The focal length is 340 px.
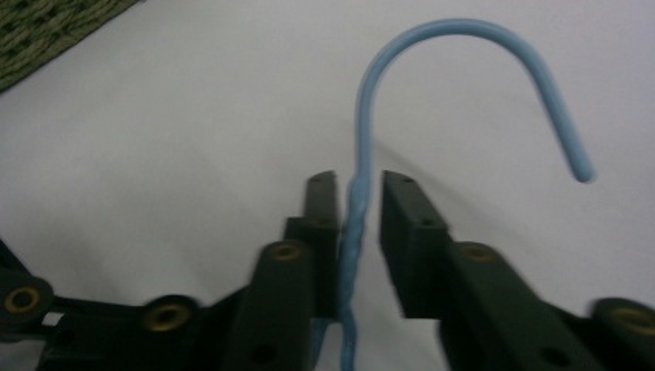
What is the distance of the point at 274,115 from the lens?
164mm

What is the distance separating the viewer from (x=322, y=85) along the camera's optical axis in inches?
6.63

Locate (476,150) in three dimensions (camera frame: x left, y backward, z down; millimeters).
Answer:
(-65, -146, -15)

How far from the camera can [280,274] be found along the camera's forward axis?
6.3 cm

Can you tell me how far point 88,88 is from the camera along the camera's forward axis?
0.603ft

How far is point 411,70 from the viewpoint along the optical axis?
166mm

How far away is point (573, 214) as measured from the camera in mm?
132

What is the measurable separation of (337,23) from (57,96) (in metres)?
0.159

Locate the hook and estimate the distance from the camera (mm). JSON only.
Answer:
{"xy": [475, 28], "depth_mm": 167}

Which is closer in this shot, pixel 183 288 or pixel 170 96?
pixel 183 288

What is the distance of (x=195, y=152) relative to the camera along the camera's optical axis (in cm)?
16.1

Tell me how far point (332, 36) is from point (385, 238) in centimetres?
13.0

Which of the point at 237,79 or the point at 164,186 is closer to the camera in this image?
the point at 164,186

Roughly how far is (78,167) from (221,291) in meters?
0.100

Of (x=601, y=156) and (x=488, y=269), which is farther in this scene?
(x=601, y=156)

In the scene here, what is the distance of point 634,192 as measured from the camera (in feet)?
0.435

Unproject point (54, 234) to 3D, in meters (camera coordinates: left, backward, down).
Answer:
(0.124, -0.151, 0.022)

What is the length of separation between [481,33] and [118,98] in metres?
0.192
